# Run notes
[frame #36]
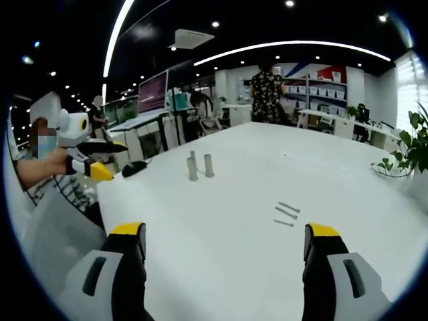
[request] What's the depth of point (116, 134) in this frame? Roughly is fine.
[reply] 164 centimeters
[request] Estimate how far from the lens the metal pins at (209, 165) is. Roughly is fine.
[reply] 40 centimeters
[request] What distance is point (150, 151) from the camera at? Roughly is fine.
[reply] 243 centimeters
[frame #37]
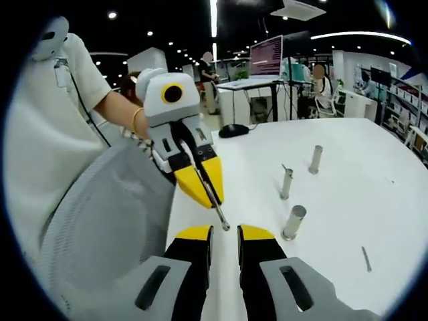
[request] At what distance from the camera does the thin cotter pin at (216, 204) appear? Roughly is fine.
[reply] 13 centimeters
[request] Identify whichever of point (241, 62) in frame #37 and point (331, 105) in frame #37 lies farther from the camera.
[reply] Point (241, 62) in frame #37
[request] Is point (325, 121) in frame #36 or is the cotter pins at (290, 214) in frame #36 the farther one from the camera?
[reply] Point (325, 121) in frame #36
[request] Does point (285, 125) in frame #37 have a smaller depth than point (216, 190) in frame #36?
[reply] No
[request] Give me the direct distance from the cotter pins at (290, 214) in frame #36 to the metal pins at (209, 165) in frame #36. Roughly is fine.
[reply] 25 centimeters
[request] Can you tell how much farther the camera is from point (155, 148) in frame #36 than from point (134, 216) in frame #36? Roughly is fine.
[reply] 219 centimeters
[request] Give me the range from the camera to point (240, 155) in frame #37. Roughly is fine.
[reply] 39 centimeters
